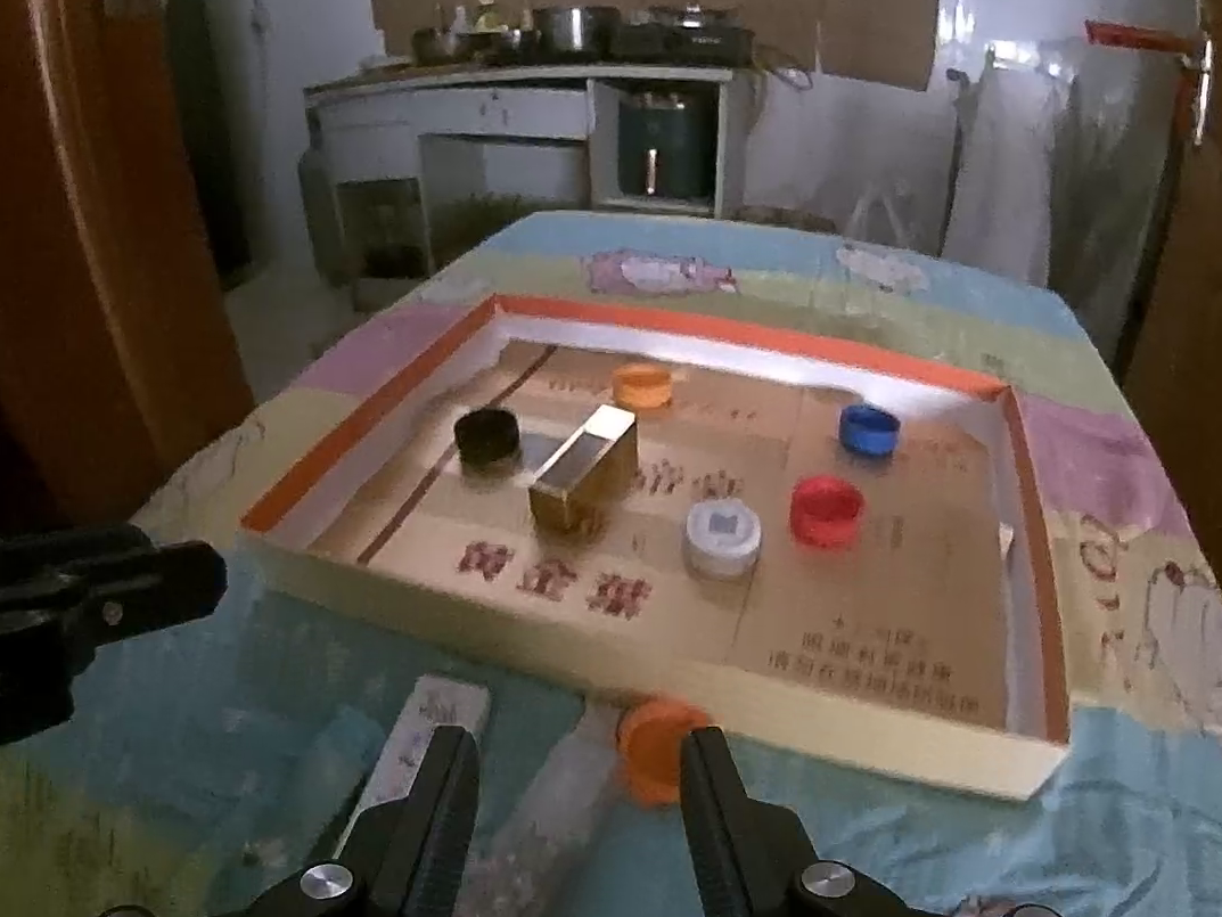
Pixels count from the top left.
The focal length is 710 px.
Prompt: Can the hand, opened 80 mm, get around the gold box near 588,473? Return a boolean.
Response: true

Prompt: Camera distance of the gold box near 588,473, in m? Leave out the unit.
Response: 0.282

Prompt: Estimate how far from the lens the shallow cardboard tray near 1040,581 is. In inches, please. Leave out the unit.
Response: 8.8

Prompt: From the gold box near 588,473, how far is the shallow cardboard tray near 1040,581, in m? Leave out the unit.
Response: 0.184

